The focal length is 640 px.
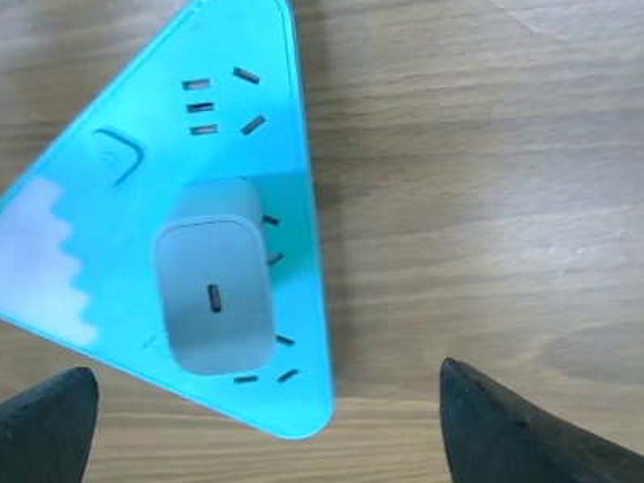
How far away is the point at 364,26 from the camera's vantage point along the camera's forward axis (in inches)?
8.07

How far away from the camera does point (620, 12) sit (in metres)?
0.20

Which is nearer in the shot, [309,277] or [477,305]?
[309,277]

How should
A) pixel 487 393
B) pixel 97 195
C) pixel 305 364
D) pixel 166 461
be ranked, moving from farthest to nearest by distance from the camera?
pixel 166 461
pixel 305 364
pixel 97 195
pixel 487 393

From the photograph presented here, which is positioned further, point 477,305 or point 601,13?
point 477,305

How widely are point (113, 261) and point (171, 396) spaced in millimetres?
86

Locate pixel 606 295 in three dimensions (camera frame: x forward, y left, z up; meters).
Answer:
(0.227, -0.100, -0.019)

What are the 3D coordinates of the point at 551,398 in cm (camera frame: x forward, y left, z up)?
(24.3, -8.7, -6.0)

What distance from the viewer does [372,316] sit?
0.24m

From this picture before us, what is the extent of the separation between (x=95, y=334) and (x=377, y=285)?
100mm

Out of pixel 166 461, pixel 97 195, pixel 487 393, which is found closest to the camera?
pixel 487 393

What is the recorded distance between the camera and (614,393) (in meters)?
0.24

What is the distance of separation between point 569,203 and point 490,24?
0.06 m

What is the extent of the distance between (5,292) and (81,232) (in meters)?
0.03

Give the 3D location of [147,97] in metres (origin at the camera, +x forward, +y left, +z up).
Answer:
(0.182, 0.050, 0.041)

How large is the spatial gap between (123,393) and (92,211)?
10.3 cm

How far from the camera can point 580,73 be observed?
20.4 centimetres

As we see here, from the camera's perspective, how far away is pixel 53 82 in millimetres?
219

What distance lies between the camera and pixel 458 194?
22.0 centimetres

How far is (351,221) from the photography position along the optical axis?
0.743 ft

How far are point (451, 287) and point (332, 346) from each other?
0.05 meters

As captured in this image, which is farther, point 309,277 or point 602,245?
point 602,245

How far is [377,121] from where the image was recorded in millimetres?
214
